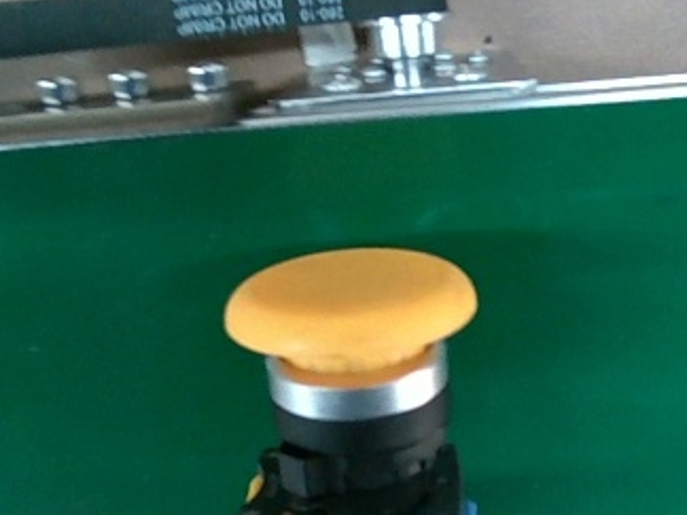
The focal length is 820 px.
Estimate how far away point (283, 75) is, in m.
0.21
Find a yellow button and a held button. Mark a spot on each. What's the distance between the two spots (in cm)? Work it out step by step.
Yellow button: pixel (353, 314), depth ≈ 12.0 cm
Held button: pixel (359, 418), depth ≈ 12.0 cm
Difference in the image plane ≈ 1.5 cm
Depth difference = 12.0 - 12.0 = 0.0 cm
Straight-line distance = sqrt(difference in the image plane^2 + depth difference^2) = sqrt(1.5^2 + 0.0^2) = 1.5 cm
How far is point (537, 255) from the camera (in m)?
0.16
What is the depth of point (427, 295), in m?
0.12
